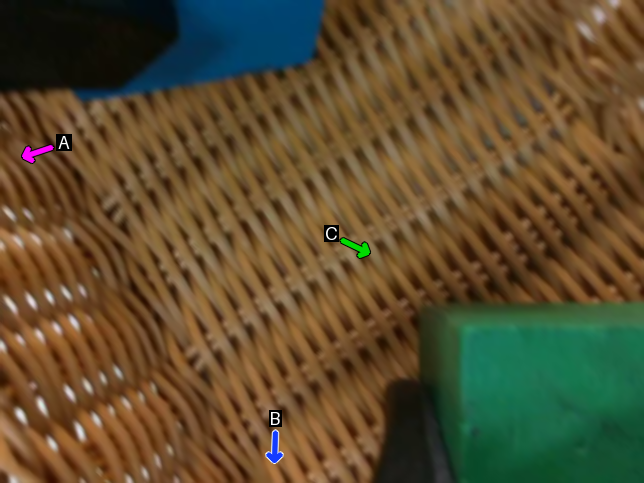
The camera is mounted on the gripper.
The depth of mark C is 0.170 metres.
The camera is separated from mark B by 0.167 metres.
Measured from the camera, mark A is 0.170 metres away.
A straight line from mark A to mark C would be 0.098 metres long.
